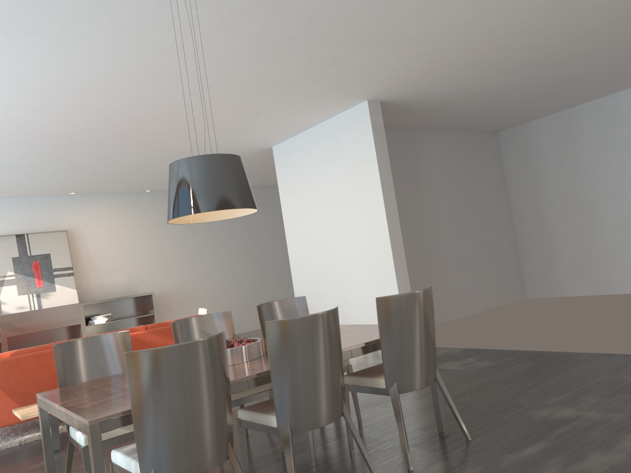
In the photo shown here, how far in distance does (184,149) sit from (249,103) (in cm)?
202

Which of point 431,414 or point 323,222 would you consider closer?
point 431,414

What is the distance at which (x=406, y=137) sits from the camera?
8743 millimetres

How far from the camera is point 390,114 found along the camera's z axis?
25.3 ft

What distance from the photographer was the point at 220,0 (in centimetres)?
385

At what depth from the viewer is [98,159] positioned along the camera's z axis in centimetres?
772

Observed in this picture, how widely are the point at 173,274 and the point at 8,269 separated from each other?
117 inches

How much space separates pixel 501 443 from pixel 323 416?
1.19 metres

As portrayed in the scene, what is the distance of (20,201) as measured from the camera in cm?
954

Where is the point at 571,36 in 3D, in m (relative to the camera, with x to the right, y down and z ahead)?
(2.65, -2.03, 5.67)

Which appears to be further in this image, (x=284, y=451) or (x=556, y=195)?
(x=556, y=195)

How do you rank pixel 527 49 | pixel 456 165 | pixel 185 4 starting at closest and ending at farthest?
pixel 185 4 < pixel 527 49 < pixel 456 165

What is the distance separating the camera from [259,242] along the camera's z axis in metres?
12.3

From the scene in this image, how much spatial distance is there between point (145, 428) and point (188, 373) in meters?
0.28

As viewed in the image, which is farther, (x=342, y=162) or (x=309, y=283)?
(x=309, y=283)

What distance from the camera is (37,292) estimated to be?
9214mm

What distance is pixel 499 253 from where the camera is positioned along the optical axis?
9781 millimetres

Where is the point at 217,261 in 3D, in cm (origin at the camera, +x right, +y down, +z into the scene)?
(-209, 63, 1162)

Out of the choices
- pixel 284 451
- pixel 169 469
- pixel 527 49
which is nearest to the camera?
pixel 169 469

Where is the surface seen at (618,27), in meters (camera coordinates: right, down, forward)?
(3.13, -2.11, 5.63)

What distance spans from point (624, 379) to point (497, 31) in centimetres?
328

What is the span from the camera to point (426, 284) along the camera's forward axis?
854 centimetres

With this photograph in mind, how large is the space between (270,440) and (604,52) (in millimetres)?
5725
